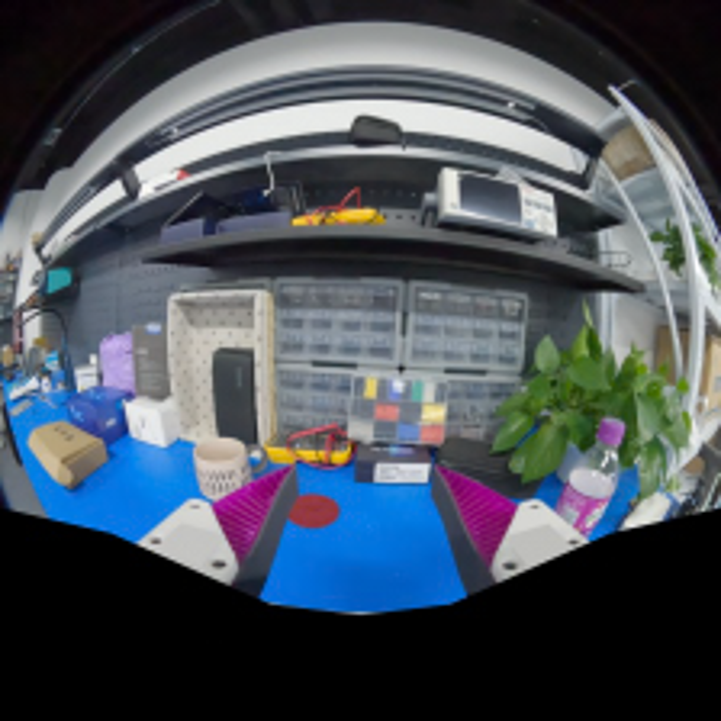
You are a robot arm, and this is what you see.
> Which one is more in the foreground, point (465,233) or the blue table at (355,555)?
blue table at (355,555)
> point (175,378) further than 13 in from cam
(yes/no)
Yes
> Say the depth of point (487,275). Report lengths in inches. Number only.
27.1
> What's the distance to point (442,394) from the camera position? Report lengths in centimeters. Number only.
54.2
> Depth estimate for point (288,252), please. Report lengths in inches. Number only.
24.3
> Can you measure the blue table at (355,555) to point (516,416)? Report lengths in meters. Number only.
0.343
